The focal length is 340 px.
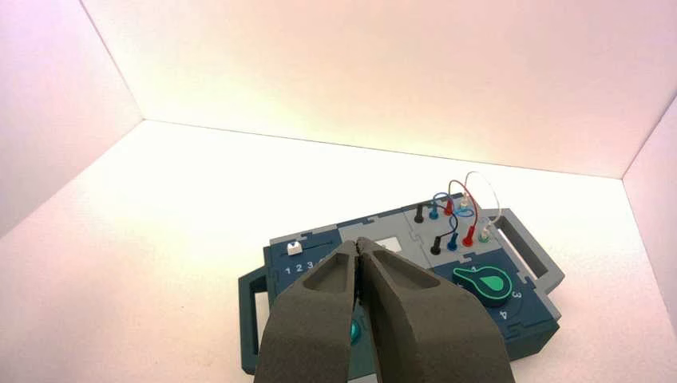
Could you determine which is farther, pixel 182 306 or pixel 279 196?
pixel 279 196

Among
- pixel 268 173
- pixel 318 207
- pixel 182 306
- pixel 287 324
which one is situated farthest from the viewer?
pixel 268 173

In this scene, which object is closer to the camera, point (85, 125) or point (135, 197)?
point (135, 197)

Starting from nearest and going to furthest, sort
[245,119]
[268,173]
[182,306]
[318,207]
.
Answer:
1. [182,306]
2. [318,207]
3. [268,173]
4. [245,119]

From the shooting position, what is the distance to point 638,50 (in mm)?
494

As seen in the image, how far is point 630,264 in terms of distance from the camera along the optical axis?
0.47 metres

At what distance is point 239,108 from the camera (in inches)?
32.39

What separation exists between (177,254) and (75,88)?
0.51 metres

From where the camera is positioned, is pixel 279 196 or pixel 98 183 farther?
pixel 98 183

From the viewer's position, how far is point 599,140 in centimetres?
59.6

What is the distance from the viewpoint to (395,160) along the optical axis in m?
0.71

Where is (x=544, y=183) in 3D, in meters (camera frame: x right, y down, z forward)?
(0.373, -0.017, 0.604)

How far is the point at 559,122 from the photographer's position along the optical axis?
1.960 feet

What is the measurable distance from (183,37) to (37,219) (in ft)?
1.56

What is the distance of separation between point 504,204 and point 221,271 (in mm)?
480

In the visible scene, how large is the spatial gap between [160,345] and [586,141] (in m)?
0.76

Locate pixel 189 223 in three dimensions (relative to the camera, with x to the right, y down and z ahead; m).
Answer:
(-0.266, 0.058, 0.618)

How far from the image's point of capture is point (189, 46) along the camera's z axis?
29.50 inches

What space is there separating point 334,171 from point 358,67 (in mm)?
209

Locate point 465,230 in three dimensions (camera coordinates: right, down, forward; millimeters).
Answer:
(167, 49, 436)

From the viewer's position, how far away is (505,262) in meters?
0.40

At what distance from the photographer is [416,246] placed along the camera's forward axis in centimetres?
42.5
